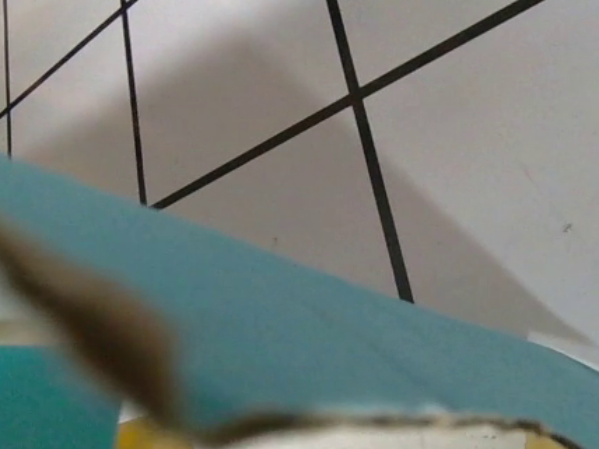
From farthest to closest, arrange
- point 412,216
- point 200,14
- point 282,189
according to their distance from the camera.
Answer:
point 200,14 > point 282,189 > point 412,216

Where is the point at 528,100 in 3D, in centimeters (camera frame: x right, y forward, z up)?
(5.7, 13.4, 3.1)

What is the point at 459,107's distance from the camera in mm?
145

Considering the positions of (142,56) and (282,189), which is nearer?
(282,189)

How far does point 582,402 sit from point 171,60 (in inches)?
7.49

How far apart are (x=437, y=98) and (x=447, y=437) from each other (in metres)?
0.089

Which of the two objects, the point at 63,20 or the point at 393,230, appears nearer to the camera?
the point at 393,230

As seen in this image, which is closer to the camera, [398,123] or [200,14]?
[398,123]

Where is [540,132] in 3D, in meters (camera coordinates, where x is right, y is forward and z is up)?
(0.059, 0.131, 0.023)

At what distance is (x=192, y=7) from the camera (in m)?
0.224

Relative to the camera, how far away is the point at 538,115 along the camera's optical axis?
132 mm

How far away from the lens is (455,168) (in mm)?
143

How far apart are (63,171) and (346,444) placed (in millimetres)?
186

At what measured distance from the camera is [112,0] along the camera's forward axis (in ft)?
0.857

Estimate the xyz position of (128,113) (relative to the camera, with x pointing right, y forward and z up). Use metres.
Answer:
(-0.071, 0.239, 0.046)

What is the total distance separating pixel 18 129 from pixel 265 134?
172mm

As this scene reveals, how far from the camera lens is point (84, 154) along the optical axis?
10.00 inches

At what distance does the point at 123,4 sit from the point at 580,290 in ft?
0.746

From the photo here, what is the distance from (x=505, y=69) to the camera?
0.139m

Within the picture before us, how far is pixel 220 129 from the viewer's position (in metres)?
0.202

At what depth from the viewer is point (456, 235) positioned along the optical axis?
0.140 m

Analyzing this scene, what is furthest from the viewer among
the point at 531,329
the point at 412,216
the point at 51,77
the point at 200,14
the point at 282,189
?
the point at 51,77

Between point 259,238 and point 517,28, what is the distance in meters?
0.098
